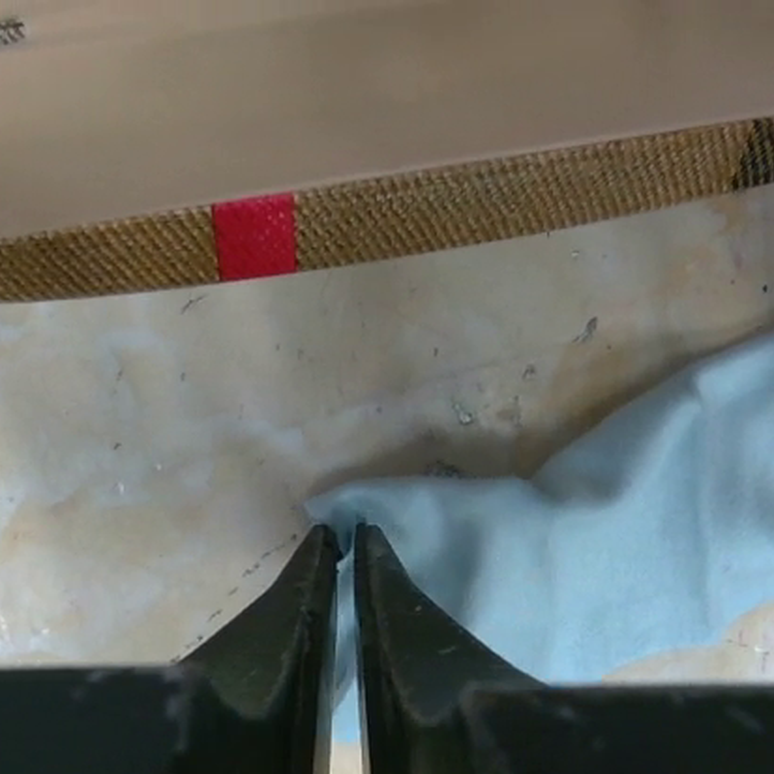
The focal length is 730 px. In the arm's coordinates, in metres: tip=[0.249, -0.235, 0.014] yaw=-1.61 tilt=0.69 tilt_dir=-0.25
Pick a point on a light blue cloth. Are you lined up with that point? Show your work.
Light blue cloth: pixel (699, 506)
Going straight down, the gripper lands at: (342, 539)
Gap right in the image ~ 0.078 m
Gap up in the image ~ 0.003 m
Image right, in the arm's axes = (cos(yaw), sin(yaw)) = (cos(-1.61), sin(-1.61)) = (-0.039, -0.999)
Image up, in the arm's axes = (-sin(yaw), cos(yaw)) = (0.999, -0.039)
Move = gap right * image right + gap up * image up = 0.078 * (-0.039, -0.999) + 0.003 * (0.999, -0.039) = (0.000, -0.078) m
Target = tip + move = (0.249, -0.235) + (0.000, -0.078) = (0.249, -0.313) m
Distance to move = sqrt(0.000**2 + (-0.078)**2) = 0.078 m
Lined up (within 0.02 m)? 0.078 >= 0.02, so no
